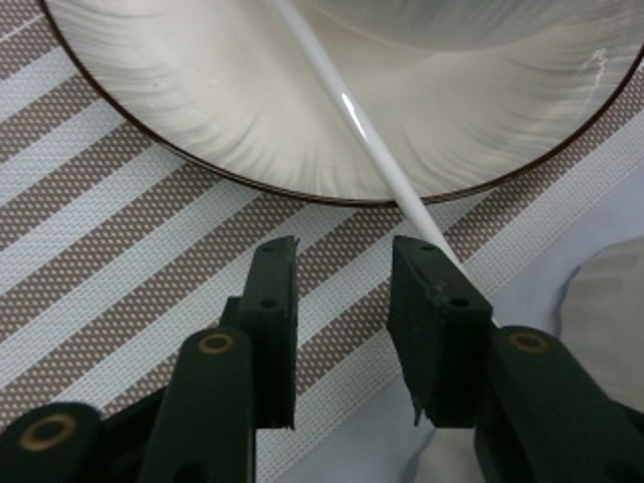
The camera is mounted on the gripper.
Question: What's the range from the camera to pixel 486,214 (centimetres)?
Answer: 14.6 centimetres

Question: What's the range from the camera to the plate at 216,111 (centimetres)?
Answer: 12.9 centimetres

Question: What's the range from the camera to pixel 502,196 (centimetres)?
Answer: 14.7 centimetres

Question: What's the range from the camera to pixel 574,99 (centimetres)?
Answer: 12.5 centimetres

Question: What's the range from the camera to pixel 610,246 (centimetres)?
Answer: 14.3 centimetres

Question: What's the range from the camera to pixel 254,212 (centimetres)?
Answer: 13.8 centimetres

